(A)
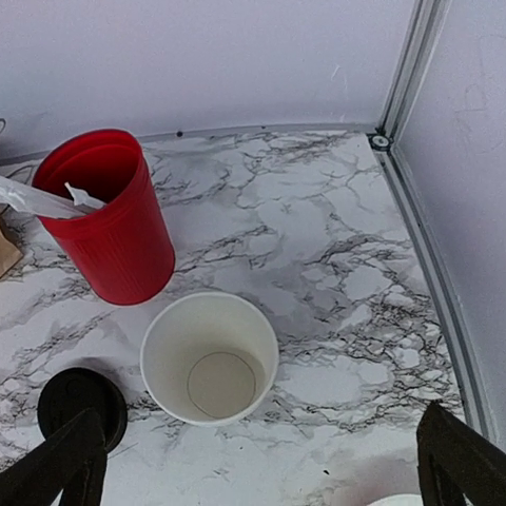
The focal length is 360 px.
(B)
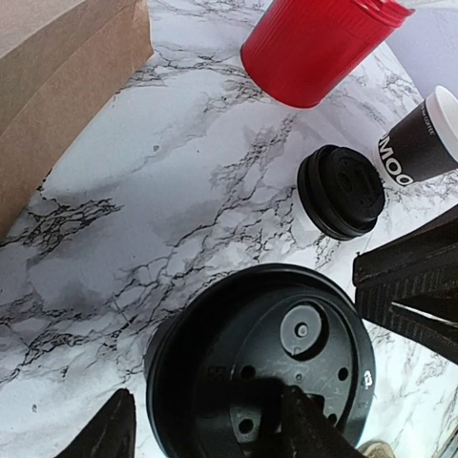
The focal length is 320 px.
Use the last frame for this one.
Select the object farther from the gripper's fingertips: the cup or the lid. The cup
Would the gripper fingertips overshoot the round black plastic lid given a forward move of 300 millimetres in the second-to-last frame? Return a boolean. True
